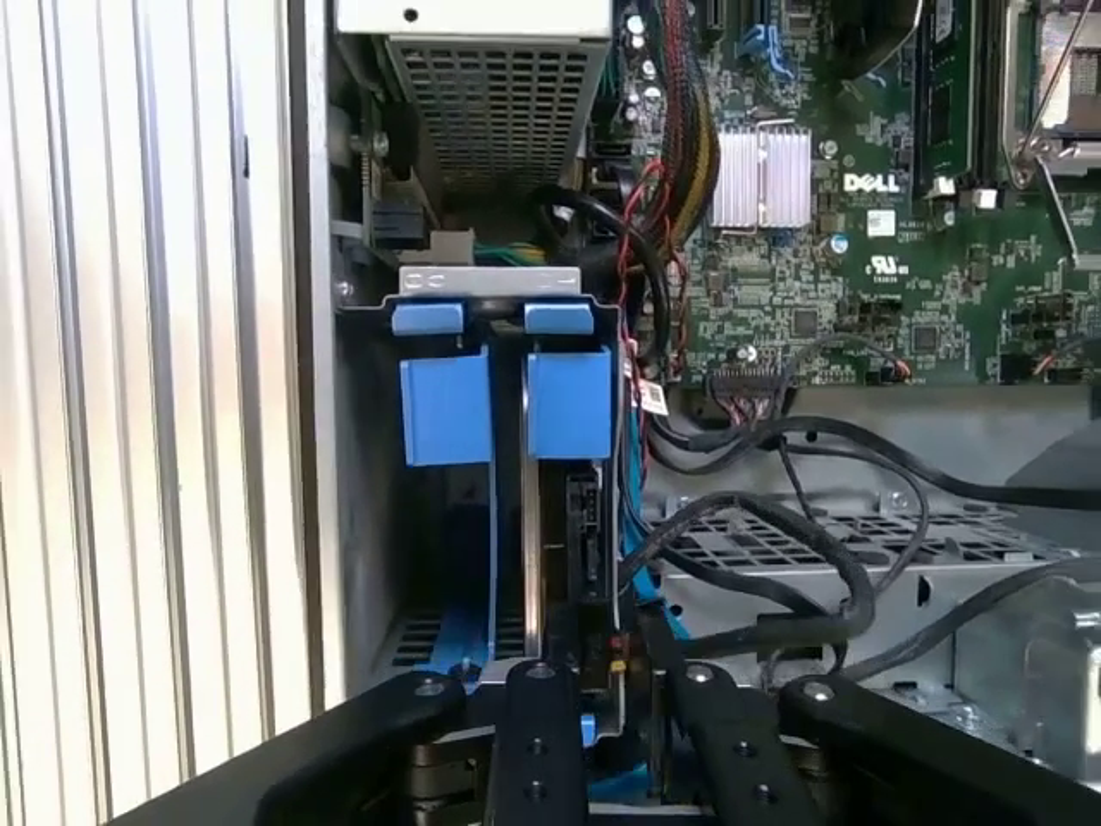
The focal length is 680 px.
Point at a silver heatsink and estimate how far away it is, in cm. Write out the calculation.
Position in the image: (762, 190)
Endpoints: (761, 128), (761, 226)
Span in pixels = 226 - 128 = 98 px
Real span ~ 4.3 cm
Depth = focal length * real span / span in pixels = 680 * 4.3 / 98 = 29.8 cm
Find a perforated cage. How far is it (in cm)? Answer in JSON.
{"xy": [503, 107], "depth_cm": 19.4}
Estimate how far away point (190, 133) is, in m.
0.300
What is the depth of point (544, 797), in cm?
7.8
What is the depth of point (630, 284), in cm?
25.3
